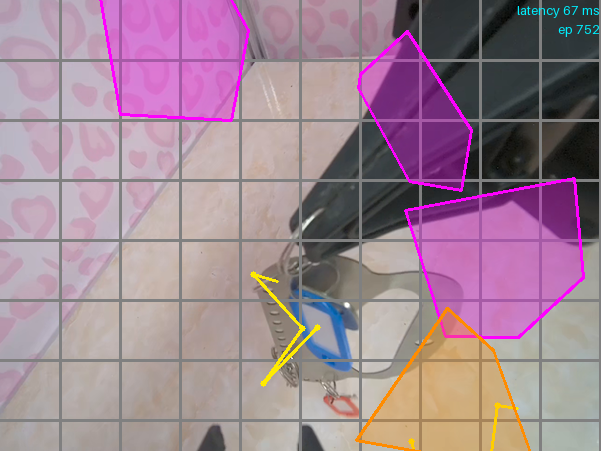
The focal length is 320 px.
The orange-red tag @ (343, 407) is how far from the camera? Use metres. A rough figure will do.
0.31m
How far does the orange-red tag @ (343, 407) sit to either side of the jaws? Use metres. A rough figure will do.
0.09m right
